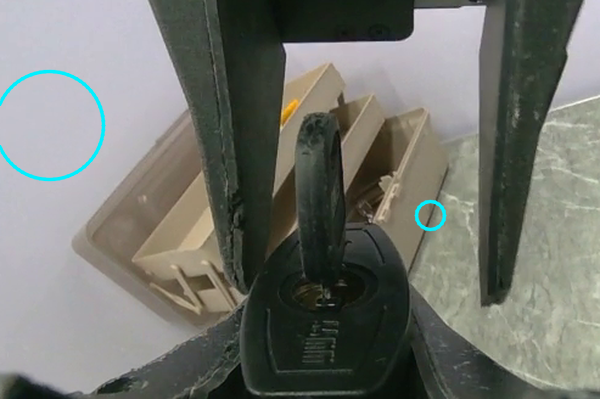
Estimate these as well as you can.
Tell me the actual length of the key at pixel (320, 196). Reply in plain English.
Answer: About 31 millimetres, I think.
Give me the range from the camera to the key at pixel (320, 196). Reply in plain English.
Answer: Its depth is about 87 millimetres.
